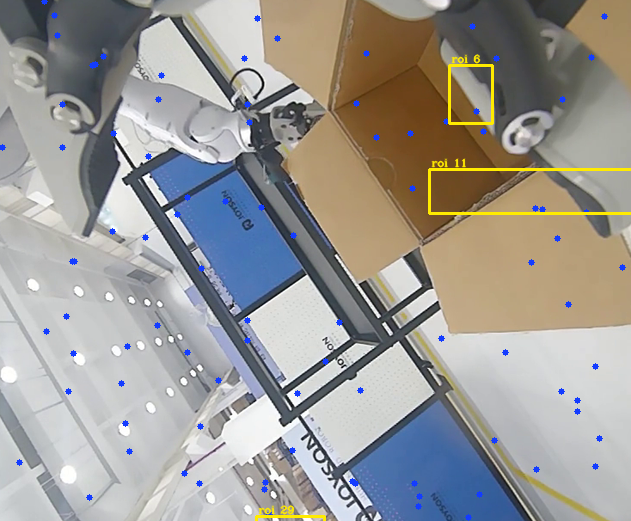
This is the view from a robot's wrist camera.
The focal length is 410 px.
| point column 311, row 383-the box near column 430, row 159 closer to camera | box near column 430, row 159 |
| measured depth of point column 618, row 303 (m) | 0.3 |
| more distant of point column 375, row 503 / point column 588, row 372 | point column 375, row 503 |
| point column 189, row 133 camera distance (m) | 0.8 |
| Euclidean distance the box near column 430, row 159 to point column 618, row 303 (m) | 0.4 |
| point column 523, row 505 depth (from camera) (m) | 3.3 |
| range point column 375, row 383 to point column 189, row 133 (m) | 2.8 |
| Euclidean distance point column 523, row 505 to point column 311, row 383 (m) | 1.9 |
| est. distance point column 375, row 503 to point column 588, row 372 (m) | 2.0 |
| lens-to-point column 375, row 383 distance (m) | 3.2 |
